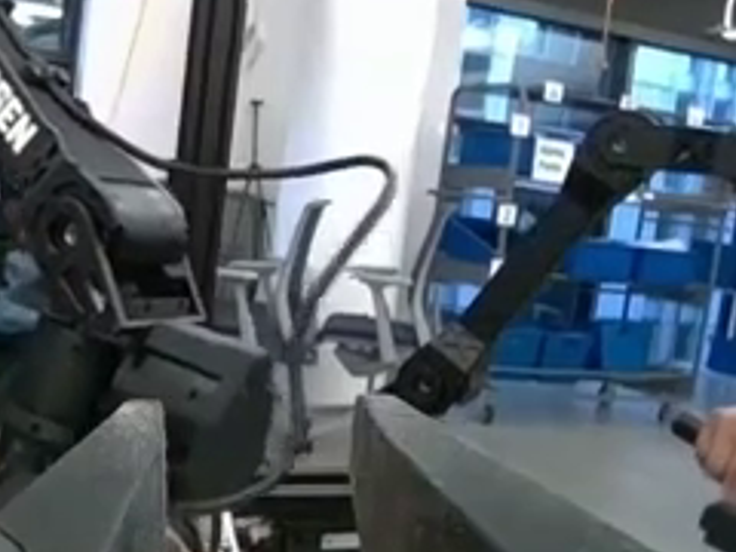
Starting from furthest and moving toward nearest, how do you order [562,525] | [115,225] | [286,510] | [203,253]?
[286,510] → [203,253] → [115,225] → [562,525]

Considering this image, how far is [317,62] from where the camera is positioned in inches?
196.45

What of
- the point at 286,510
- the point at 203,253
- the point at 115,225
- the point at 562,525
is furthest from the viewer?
the point at 286,510

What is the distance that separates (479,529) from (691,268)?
245.30 inches

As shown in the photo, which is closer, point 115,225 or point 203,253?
point 115,225

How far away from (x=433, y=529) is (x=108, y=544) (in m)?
0.03

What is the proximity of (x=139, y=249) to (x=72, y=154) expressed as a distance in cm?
5.9

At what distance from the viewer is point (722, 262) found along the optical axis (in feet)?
20.09

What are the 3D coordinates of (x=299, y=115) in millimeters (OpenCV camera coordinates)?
(-359, -808, 5009)

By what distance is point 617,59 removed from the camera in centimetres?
543.2

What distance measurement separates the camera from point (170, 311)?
0.49m

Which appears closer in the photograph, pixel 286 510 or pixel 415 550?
pixel 415 550

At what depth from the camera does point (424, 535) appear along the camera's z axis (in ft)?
0.28

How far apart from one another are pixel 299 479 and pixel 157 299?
47.9 centimetres

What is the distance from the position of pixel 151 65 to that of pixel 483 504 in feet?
16.00

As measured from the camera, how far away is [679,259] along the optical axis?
602.0cm

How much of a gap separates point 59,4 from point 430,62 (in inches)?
71.90

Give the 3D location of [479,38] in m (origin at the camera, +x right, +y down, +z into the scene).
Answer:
(0.531, -1.184, 5.123)

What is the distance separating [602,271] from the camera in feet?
19.25

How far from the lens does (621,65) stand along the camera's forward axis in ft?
17.85

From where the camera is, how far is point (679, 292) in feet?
19.83

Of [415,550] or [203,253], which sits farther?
[203,253]

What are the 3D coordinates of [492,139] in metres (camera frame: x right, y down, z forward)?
(0.598, -0.690, 5.215)
